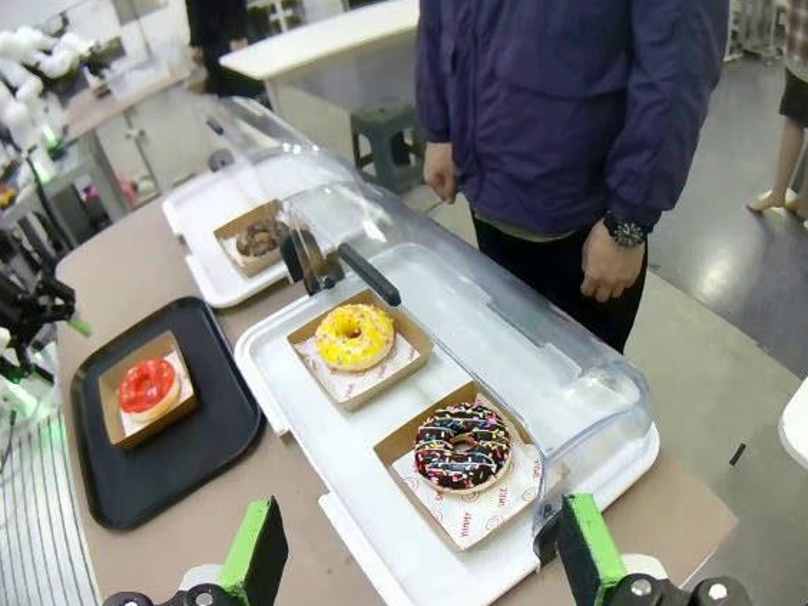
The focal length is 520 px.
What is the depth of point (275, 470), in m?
0.535
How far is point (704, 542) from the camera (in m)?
0.430
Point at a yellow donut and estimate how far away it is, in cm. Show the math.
Position in the image: (354, 334)
Endpoints: (315, 337), (393, 337)
Span in pixels = 393 - 315 = 78 px
True span ≈ 9.5 cm
Distance from the camera = focal length * true span / span in pixels = 520 * 9.5 / 78 = 63.3 cm
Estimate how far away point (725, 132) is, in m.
2.665
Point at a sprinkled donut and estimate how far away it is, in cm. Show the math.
Position in the image: (462, 441)
Endpoints: (414, 458), (509, 439)
Span in pixels = sqrt((509 - 414)^2 + (458 - 439)^2) = 97 px
True span ≈ 9.3 cm
Distance from the camera = focal length * true span / span in pixels = 520 * 9.3 / 97 = 49.9 cm
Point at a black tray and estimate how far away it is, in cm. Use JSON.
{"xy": [131, 484], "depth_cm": 53.5}
